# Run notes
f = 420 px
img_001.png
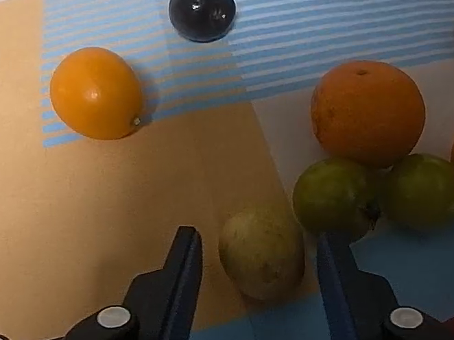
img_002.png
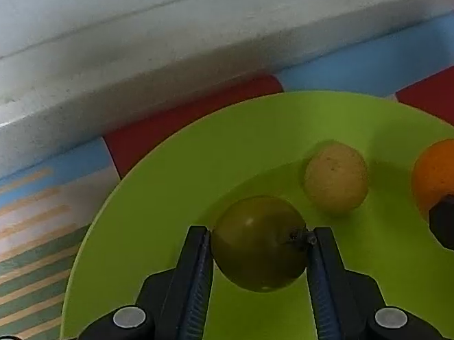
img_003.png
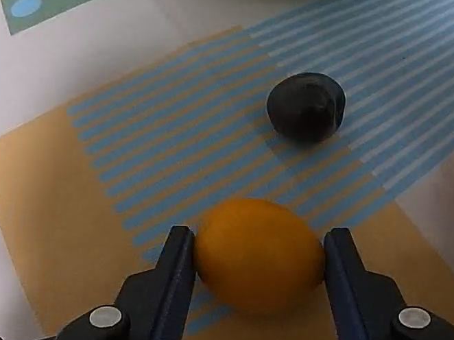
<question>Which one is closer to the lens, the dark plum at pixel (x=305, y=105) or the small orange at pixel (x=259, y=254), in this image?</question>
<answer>the small orange</answer>
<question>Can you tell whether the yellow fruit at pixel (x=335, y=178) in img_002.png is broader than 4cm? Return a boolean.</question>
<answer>false</answer>
